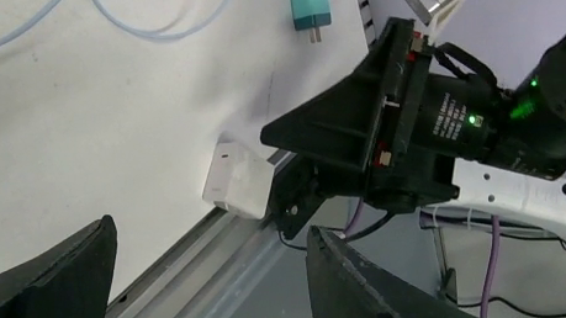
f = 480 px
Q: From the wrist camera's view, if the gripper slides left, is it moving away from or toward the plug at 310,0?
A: away from
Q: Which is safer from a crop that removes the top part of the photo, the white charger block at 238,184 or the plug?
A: the white charger block
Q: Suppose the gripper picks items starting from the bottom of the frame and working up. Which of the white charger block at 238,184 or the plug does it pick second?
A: the plug
